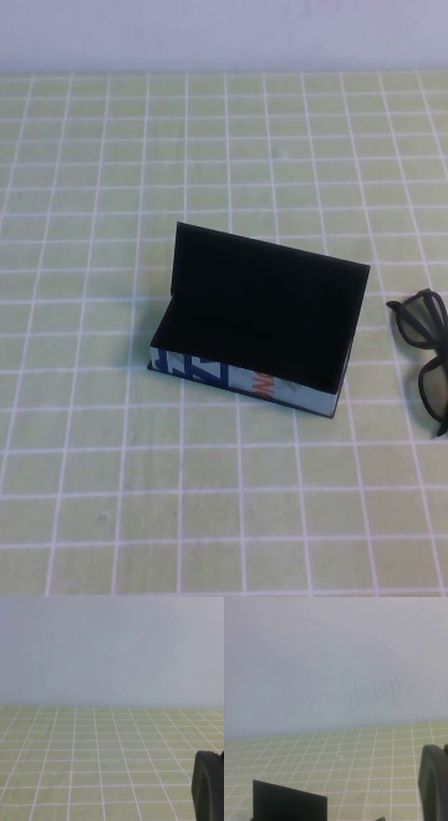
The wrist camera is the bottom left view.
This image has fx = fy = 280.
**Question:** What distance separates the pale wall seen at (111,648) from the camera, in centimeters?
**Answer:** 73.8 cm.

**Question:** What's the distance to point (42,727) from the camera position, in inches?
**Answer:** 26.0 in.

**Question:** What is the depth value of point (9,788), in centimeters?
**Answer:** 43.6 cm.

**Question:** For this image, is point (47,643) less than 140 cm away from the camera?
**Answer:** Yes.

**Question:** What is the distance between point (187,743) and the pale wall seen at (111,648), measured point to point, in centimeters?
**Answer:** 31.1 cm.

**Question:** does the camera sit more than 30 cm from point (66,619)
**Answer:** Yes.

